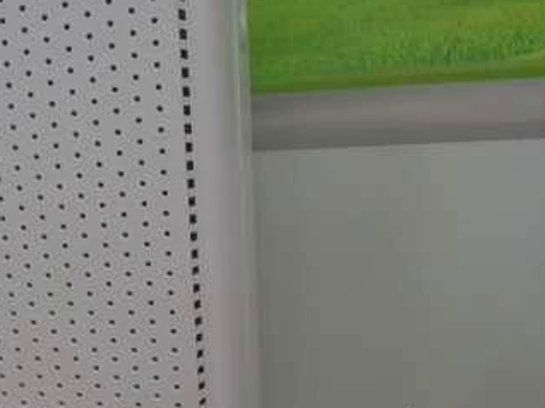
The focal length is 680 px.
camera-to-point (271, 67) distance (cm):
104.1
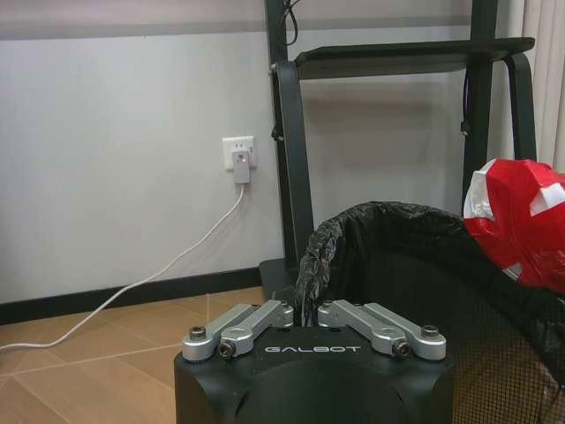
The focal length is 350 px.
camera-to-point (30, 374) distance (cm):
71.4
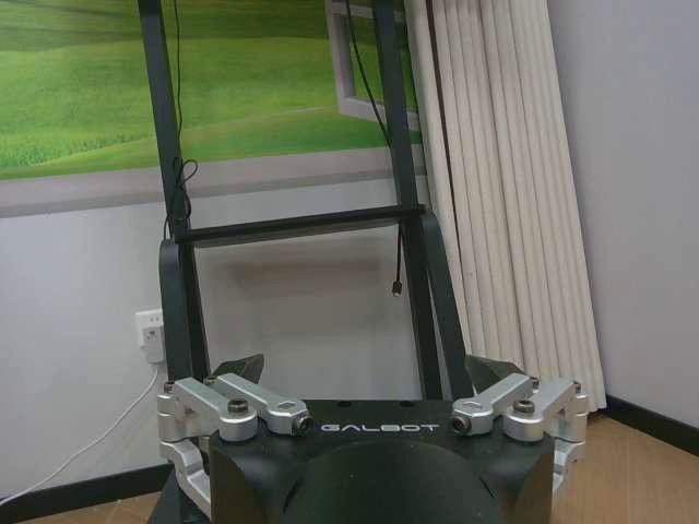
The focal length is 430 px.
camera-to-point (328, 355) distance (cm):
110.4
